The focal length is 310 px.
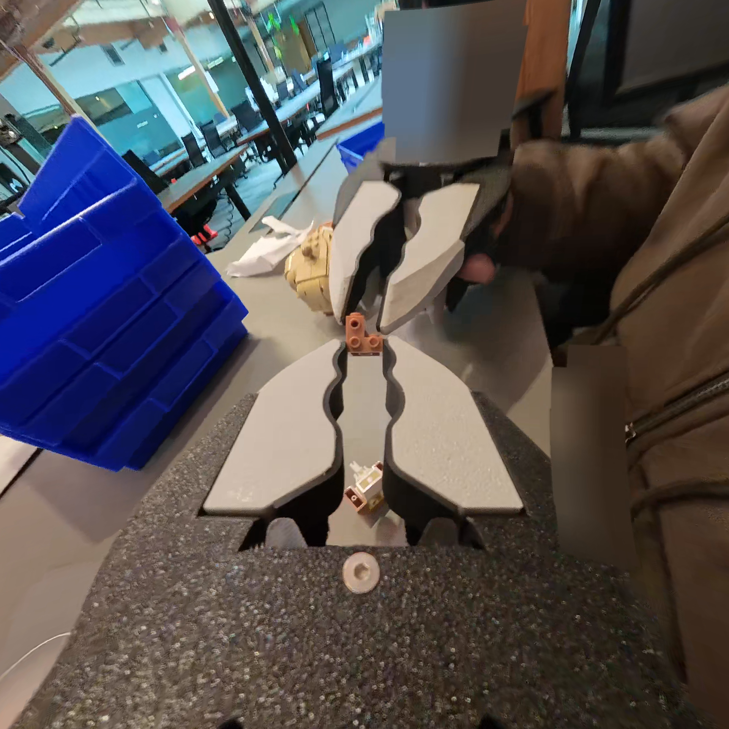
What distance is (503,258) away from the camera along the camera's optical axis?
263 mm

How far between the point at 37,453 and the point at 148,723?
521 millimetres

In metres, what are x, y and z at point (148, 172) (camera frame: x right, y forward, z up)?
(-1.914, 2.707, 1.702)

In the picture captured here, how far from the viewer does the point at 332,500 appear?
0.07 metres

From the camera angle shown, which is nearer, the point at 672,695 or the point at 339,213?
the point at 672,695

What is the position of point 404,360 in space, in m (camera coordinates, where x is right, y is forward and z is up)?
(0.014, 0.110, 0.001)

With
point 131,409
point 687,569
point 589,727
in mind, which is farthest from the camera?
point 131,409

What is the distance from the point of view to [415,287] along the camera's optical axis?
138 millimetres

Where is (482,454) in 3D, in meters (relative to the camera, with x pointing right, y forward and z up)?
(0.029, 0.074, -0.022)

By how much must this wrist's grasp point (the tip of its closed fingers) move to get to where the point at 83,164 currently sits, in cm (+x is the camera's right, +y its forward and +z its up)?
(-24.9, 12.8, 16.9)

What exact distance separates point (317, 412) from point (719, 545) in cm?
14.4

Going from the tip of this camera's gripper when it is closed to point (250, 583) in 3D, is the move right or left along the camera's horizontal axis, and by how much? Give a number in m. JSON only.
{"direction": "left", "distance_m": 0.017}

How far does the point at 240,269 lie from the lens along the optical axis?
1.643 ft

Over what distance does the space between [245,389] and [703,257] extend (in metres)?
0.34

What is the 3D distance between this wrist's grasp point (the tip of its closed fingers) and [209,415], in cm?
23.6

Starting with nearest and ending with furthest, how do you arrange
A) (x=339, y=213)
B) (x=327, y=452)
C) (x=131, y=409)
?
(x=327, y=452), (x=339, y=213), (x=131, y=409)

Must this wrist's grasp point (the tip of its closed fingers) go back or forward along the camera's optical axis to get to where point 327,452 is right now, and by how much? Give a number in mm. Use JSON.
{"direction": "back", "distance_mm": 69}

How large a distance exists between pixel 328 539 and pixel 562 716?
172 mm

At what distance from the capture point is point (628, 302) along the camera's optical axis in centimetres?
18.1

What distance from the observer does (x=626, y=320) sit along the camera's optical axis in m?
0.18

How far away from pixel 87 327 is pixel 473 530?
0.30 m

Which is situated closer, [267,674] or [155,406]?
[267,674]

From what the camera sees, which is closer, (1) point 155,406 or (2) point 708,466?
(2) point 708,466

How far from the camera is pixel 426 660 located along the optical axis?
41 mm

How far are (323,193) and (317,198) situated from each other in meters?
0.03

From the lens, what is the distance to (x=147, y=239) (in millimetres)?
273

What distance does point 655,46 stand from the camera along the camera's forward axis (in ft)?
1.58
